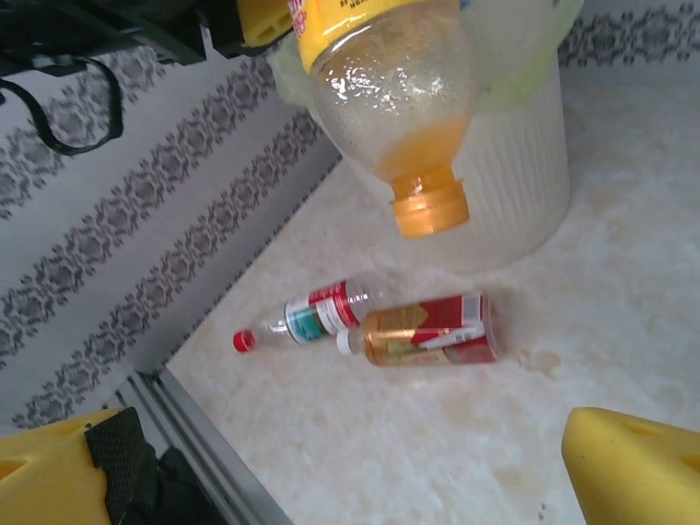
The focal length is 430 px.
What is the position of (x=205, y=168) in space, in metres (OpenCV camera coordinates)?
(-0.251, -0.169, 0.741)

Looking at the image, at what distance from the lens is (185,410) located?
637 millimetres

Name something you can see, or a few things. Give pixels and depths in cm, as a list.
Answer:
- bin (525,176): 42.5 cm

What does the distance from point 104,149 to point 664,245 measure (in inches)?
28.78

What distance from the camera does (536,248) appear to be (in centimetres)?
50.7

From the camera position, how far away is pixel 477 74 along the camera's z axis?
18.5cm

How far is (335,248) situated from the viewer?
690mm

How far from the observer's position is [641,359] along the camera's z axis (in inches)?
15.16

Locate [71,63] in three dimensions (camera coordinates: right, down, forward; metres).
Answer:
(-0.128, -0.093, 0.195)

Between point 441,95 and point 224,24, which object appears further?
point 224,24

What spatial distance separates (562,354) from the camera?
1.382 feet

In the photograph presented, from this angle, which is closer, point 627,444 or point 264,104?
point 627,444

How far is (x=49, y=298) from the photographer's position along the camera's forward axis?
2.094ft

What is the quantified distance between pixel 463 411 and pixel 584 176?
33.3 cm

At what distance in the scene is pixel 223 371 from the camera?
64.4 centimetres

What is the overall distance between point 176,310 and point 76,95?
372mm

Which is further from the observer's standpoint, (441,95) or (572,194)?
(572,194)

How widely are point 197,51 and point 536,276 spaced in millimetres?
418
